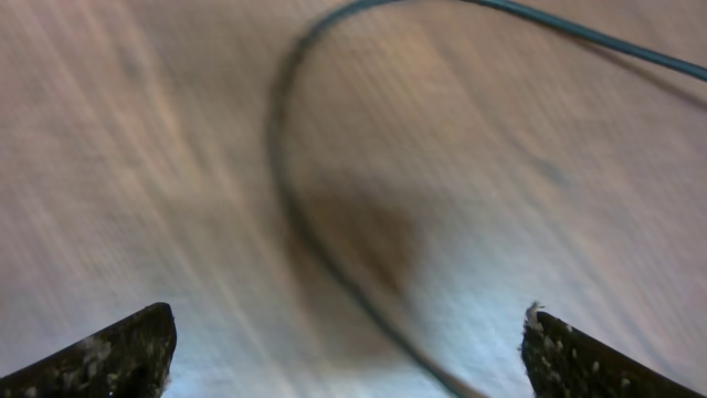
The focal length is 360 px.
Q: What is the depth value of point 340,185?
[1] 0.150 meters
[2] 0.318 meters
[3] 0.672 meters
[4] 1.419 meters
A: 1
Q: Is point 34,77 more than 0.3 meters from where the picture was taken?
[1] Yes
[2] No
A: 2
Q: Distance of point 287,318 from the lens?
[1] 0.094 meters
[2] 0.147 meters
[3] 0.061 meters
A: 2
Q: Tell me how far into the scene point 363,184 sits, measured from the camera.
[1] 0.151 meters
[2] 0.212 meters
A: 1
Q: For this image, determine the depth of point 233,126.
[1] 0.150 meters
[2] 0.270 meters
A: 1
